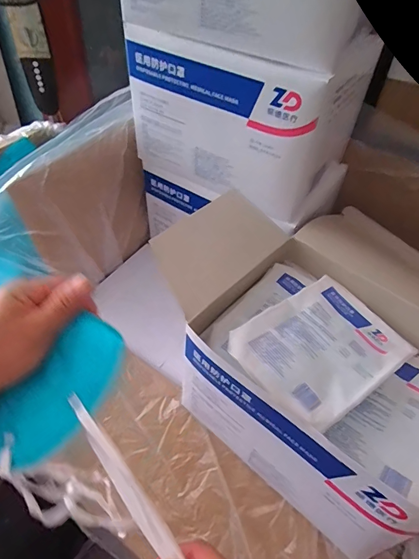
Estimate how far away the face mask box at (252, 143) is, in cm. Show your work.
Endpoints: (134, 130), (351, 130)
True size ≈ 29.4 cm
Size in pixels = 351 - 134 = 217 px
Focal length ≈ 380 px
Distance = focal length × true size / size in pixels = 380 × 29.4 / 217 = 51.5 cm
